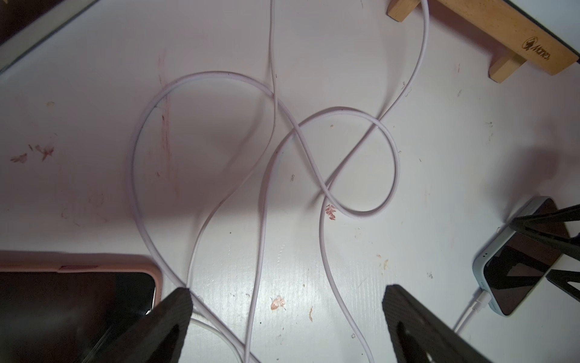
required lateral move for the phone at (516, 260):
Right
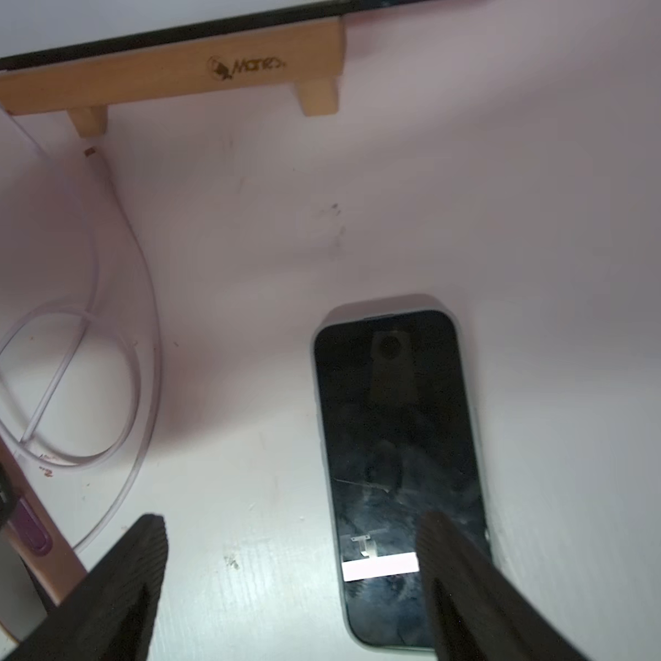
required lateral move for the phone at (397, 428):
Right
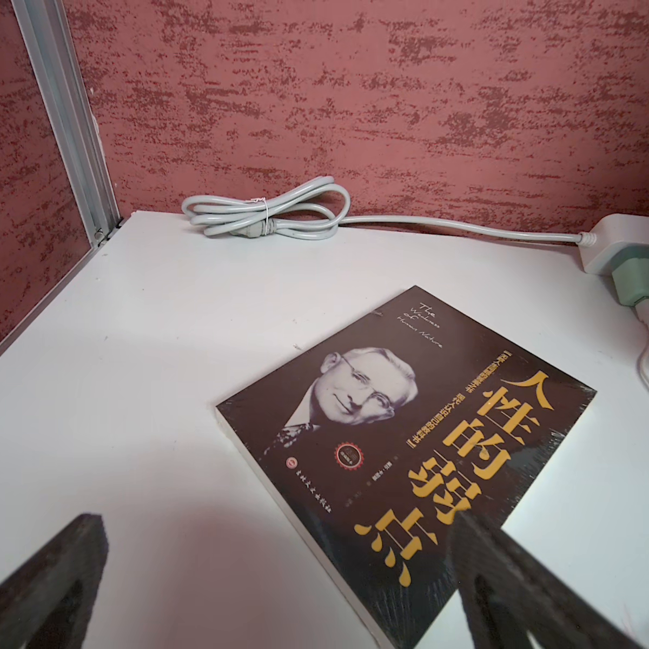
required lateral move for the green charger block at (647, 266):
Right
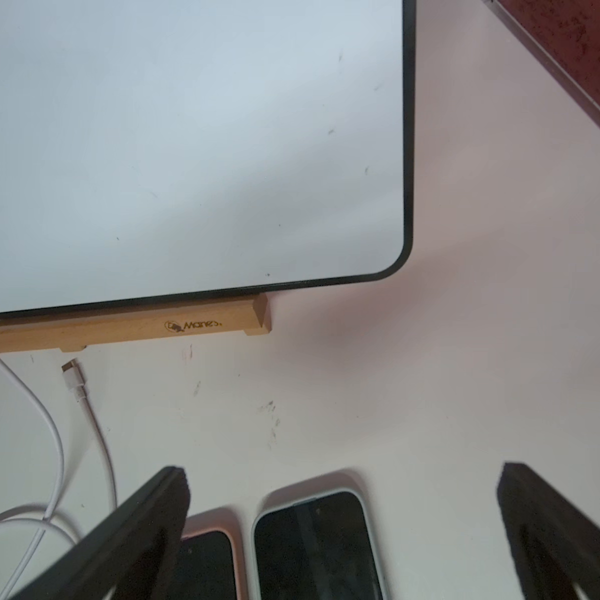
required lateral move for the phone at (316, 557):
Left
